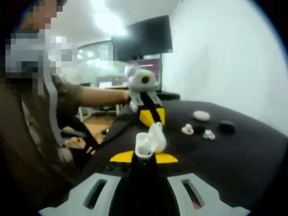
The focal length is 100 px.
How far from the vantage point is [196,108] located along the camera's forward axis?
1.537 feet

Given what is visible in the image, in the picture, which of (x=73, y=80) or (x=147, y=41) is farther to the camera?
(x=73, y=80)

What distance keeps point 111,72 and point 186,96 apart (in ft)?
7.468

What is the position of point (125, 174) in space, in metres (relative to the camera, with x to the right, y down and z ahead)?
(-0.016, 0.055, 0.064)

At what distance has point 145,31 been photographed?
0.606 meters

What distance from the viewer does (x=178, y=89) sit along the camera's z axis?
1.338 m

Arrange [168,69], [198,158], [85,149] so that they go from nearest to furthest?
[198,158] < [85,149] < [168,69]

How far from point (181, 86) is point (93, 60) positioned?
8.965 feet

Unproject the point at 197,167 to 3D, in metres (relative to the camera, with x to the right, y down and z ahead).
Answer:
(0.075, 0.084, 0.100)

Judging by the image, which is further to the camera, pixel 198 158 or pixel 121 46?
pixel 121 46

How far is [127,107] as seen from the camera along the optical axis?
471mm

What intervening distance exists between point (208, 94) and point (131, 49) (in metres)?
0.807

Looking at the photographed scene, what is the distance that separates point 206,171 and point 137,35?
0.937 metres

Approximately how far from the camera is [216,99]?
612 mm

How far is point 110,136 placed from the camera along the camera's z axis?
19.2cm

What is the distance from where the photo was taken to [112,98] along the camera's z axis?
329mm

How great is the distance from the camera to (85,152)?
1.223ft
